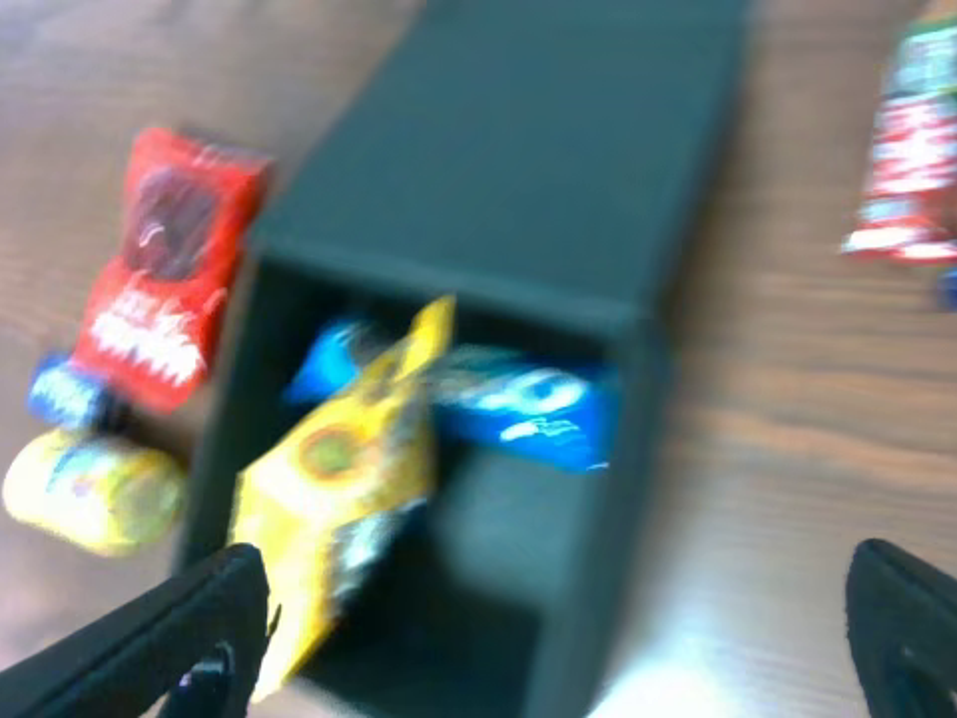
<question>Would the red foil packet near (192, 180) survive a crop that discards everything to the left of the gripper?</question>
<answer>no</answer>
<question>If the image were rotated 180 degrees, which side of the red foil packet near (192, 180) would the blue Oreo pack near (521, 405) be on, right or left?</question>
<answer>left</answer>
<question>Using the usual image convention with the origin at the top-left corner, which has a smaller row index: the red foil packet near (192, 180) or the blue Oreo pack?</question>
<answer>the red foil packet</answer>
